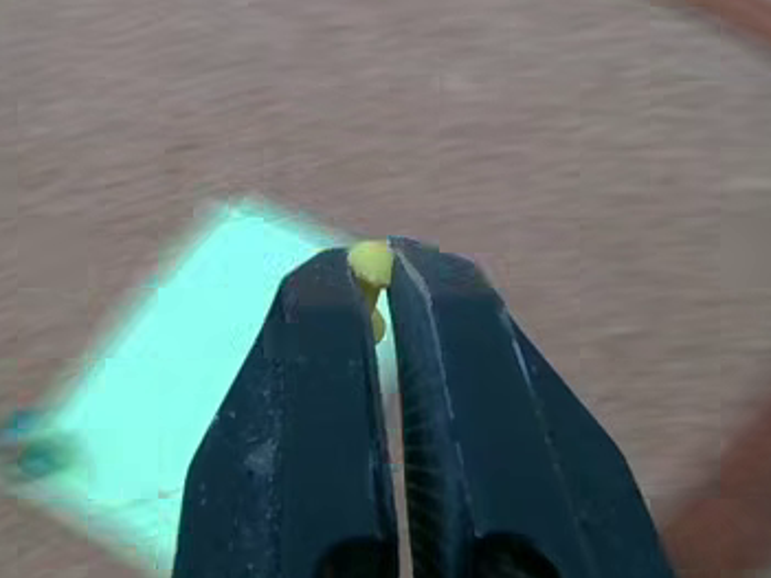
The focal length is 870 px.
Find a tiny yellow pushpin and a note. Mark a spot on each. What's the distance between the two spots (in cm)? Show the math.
Tiny yellow pushpin: pixel (372, 262), depth ≈ 9.6 cm
Note: pixel (170, 394), depth ≈ 16.3 cm
Difference in the image plane ≈ 4.4 cm
Depth difference = 16.3 - 9.6 = 6.7 cm
Straight-line distance = √(difference in the image plane² + depth difference²) = √(4.4² + 6.7²) = 8.0 cm
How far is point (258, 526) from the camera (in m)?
0.06
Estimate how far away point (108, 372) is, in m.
0.17
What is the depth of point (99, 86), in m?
0.22
